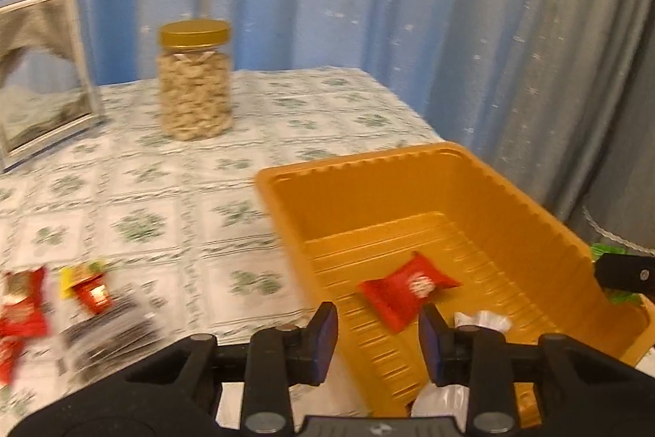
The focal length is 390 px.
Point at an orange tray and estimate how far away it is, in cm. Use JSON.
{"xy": [562, 241], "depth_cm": 29.1}
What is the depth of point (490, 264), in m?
0.348
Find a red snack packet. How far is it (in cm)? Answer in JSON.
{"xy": [408, 286], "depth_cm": 28.0}
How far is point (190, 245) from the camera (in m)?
0.305
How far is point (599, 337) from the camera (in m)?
0.259
